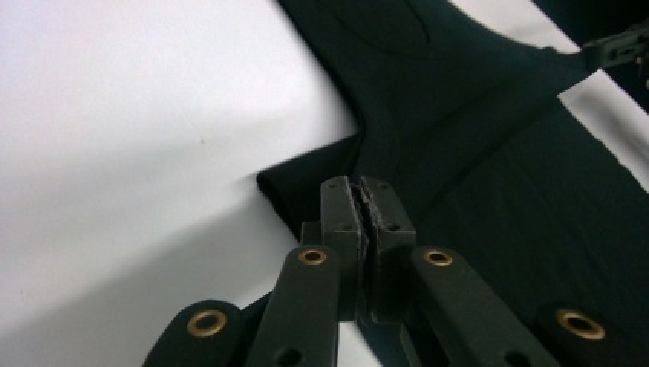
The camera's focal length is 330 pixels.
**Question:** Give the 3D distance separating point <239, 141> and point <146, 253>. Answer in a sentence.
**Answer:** I get 0.064 m.

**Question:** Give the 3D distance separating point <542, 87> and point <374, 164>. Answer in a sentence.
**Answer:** I get 0.245 m.

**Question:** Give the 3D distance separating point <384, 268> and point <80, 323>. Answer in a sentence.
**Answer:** I get 0.093 m.

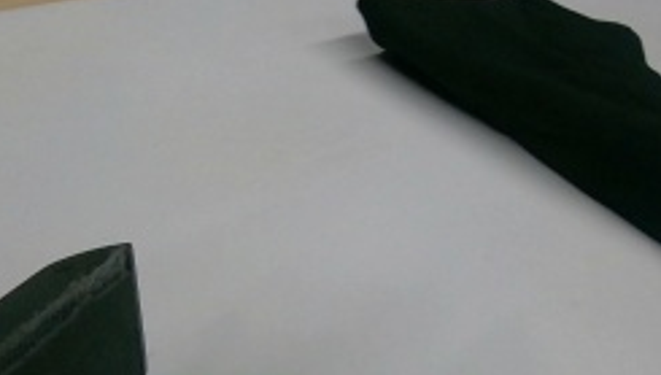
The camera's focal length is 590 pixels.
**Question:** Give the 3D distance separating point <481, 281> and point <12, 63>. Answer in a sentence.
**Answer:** I get 0.259 m.

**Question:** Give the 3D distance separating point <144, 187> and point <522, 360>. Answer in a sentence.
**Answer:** I get 0.169 m.

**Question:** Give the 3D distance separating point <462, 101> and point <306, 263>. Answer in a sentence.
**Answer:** I get 0.156 m.

